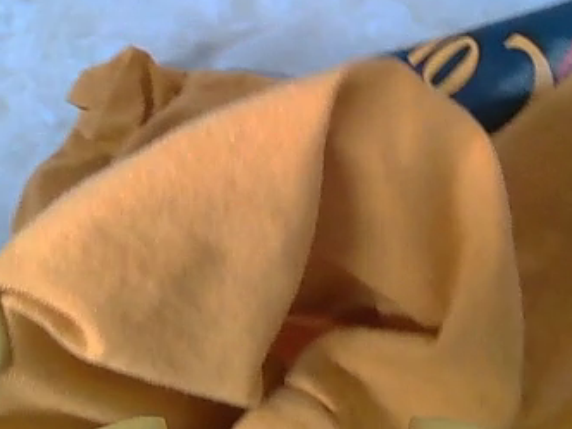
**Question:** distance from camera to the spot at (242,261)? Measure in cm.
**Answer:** 12.5 centimeters

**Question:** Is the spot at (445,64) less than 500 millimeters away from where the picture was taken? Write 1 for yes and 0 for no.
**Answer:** 1

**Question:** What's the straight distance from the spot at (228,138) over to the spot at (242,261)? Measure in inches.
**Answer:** 0.9 inches

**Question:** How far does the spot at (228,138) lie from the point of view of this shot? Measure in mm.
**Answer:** 119 millimeters

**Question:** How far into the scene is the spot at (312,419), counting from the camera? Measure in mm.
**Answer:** 152 millimeters

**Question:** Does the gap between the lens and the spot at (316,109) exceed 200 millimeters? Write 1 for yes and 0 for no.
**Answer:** 0

